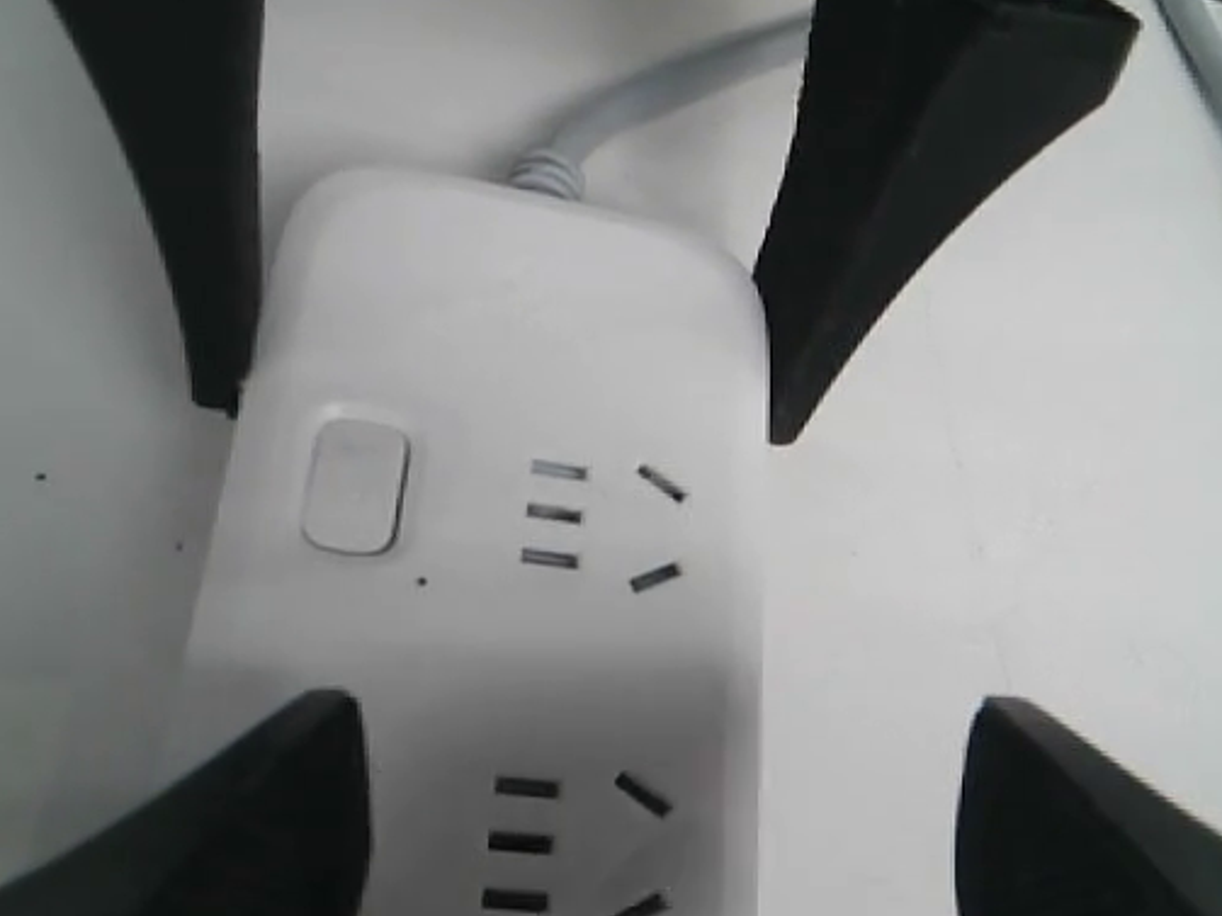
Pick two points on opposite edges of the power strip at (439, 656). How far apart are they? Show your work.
Actual size ≈ 6.9 cm
Endpoints: (188, 651), (758, 663)
Apparent size = √((758 − 188)² + (663 − 651)²) = 570 px
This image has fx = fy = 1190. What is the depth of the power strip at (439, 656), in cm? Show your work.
Distance = focal length × actual size ÷ apparent size = 1190 × 6.9 ÷ 570 = 14.4 cm
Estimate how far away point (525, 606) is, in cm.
14.8
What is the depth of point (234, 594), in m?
0.141
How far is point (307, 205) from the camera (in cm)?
16.3
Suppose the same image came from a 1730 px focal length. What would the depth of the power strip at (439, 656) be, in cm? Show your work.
Distance = focal length × actual size ÷ apparent size = 1730 × 6.9 ÷ 570 = 20.9 cm
